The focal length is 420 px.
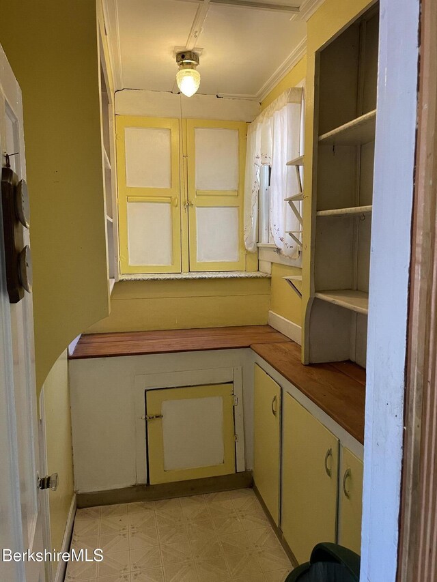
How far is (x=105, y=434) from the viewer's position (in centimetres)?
239

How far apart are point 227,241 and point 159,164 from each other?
72cm

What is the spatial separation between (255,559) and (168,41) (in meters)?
2.62

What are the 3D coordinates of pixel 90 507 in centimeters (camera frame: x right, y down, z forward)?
(-75, 126, 242)

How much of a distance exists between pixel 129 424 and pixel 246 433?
0.71 m

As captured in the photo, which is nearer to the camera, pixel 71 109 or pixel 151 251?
pixel 71 109

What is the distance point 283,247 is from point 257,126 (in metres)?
0.95

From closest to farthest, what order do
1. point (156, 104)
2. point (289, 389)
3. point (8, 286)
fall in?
point (8, 286)
point (289, 389)
point (156, 104)

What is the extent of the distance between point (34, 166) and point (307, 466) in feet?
5.19

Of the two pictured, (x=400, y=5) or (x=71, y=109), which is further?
(x=71, y=109)

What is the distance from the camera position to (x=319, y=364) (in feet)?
6.75

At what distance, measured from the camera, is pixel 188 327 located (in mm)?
2936

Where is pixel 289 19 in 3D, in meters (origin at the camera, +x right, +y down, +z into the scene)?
(0.33, -1.26, 1.93)

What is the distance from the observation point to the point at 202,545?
210 cm

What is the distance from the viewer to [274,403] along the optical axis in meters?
2.13

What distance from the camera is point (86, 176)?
1.47 m

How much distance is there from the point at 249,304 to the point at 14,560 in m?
2.35

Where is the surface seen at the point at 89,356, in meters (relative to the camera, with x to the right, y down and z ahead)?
(-0.72, 0.37, 2.34)

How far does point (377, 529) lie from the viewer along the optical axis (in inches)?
20.1

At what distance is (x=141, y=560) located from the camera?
2.01m

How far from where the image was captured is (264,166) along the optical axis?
2.76m

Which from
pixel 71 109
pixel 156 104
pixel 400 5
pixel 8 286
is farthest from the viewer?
pixel 156 104

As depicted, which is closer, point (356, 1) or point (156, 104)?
point (356, 1)
